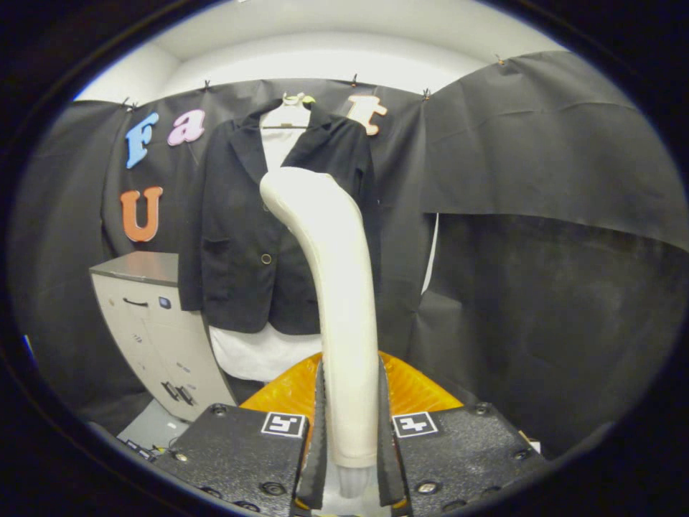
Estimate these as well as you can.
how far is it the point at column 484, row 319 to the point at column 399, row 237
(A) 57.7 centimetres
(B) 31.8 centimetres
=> A
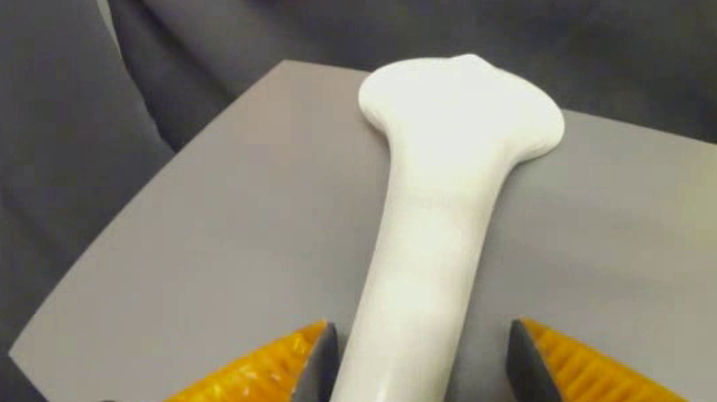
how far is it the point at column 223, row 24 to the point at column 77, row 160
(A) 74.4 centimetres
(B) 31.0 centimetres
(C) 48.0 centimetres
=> B
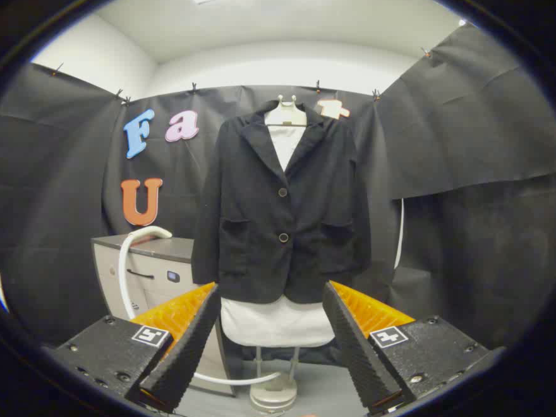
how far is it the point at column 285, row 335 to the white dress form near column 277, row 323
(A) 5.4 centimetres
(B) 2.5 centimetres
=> A
